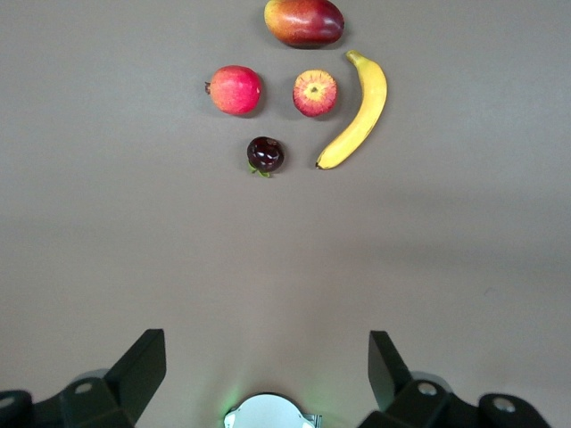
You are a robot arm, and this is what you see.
Does the spot at <26, 323> sit beyond the 130 centimetres mark from the camera?
=> no
Report the point-to-point distance between the spot at <13, 133> and the spot at <499, 147>.
=> 85.6 centimetres
Distance to the spot at <124, 240> exceeds distance to the spot at <499, 147> by how much?
=> 9.2 centimetres
How far into the scene is the spot at <190, 181>, counting from the camera?
=> 62.5 centimetres
How far does the camera sit from the apple near <315, 93>?
=> 51.5 centimetres
How distant is the apple near <315, 93> from the banana near <361, 111>?
=> 8.1 centimetres
Calculate the distance from the spot at <296, 186> to the spot at <26, 323>.
=> 64.2 centimetres
